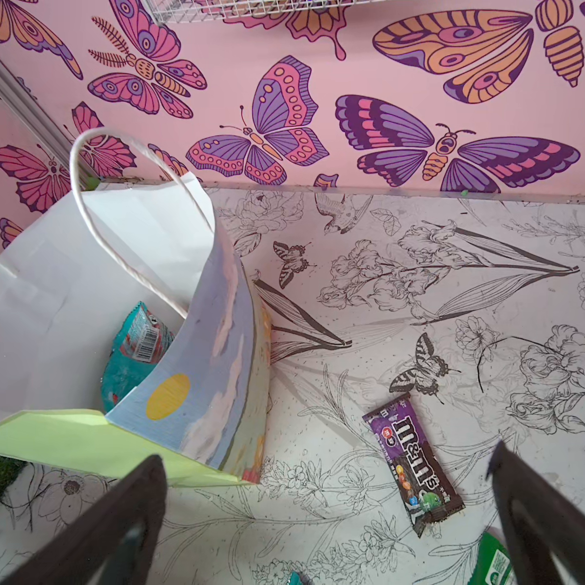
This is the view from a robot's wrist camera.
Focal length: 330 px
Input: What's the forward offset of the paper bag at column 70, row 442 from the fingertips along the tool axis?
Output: 3.3 inches.
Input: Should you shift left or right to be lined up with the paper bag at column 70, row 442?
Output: Left.
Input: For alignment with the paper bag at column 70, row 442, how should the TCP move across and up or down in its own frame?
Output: Left: 6.5 inches, then down: 3.6 inches.
